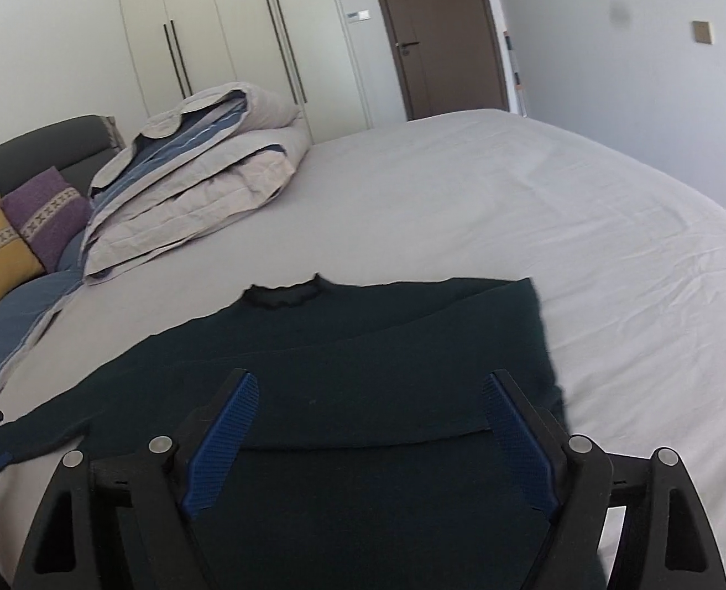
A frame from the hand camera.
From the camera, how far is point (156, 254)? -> 758 mm.
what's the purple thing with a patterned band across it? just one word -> pillow
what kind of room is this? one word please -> bedroom
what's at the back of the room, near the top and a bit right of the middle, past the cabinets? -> it's a brown door.
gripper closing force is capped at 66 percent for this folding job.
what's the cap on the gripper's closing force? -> the closing force is capped at 66 percent.
